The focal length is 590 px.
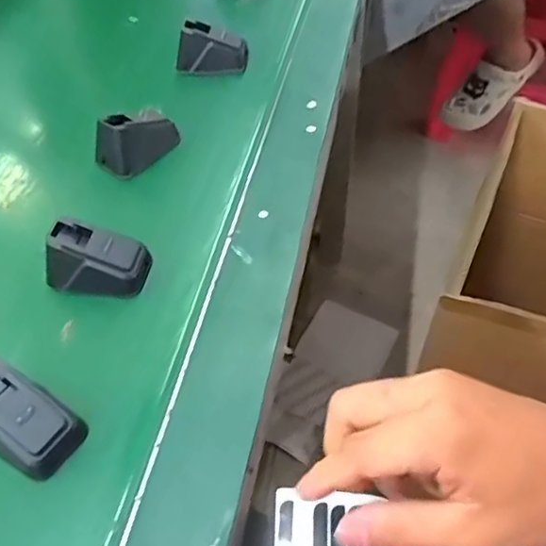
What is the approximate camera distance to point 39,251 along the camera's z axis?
1.271 metres

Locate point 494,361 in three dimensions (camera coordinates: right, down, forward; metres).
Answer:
(0.225, 0.091, 0.610)

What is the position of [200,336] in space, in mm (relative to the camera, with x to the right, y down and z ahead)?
(-48, 42, 385)

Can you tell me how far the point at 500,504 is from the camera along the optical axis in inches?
9.74

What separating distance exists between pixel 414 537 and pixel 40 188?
3.777ft

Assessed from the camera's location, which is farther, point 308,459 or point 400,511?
point 308,459

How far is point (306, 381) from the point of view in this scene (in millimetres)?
1128

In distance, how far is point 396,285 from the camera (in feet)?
4.303

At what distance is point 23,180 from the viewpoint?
1205mm

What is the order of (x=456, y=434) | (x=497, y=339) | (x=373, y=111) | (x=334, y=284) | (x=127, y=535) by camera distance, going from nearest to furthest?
(x=456, y=434) < (x=127, y=535) < (x=497, y=339) < (x=334, y=284) < (x=373, y=111)

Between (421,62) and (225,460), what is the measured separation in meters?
1.503

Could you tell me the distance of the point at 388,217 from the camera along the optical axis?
1.337 metres

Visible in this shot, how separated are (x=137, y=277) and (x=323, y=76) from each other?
30.9 cm

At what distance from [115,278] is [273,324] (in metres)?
0.111

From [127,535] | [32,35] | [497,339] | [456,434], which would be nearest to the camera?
[456,434]

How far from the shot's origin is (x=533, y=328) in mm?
576

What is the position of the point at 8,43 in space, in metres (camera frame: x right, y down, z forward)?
(-0.473, -0.410, 1.041)

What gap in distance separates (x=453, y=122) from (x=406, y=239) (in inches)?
14.56

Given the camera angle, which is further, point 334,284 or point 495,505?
point 334,284

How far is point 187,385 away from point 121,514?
8.4 cm

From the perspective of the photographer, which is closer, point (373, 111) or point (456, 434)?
point (456, 434)

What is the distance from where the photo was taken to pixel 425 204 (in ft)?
4.551

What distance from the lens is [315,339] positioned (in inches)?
45.57
